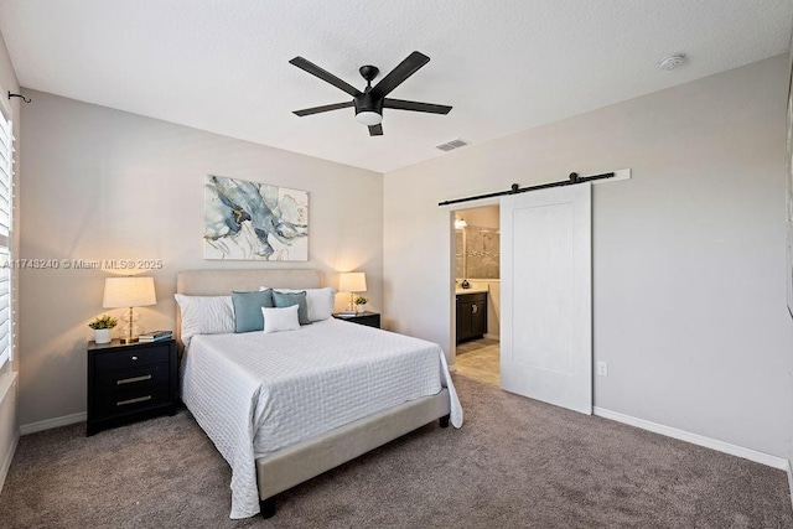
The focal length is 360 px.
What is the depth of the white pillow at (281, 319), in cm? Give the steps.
Endpoints: (263, 320), (298, 317)
True size ≈ 33.6 cm
Size in pixels = √((298 - 263)² + (320 - 317)²) = 35 px
Distance = focal length · true size / size in pixels = 360 · 33.6 / 35 = 345.6 cm
